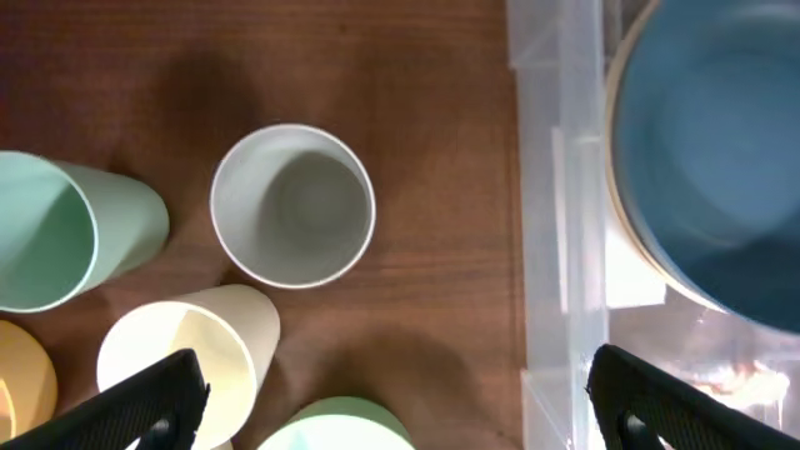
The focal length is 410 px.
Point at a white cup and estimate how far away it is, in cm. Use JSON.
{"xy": [291, 205], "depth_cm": 27.0}
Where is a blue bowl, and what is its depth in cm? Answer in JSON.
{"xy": [713, 149], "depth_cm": 24.4}
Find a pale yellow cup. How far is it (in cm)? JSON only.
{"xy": [229, 374], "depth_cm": 26.4}
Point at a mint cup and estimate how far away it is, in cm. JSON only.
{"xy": [50, 231], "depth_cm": 24.4}
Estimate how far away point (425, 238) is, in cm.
27.6
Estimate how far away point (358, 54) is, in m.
0.267
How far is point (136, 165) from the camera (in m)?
0.271
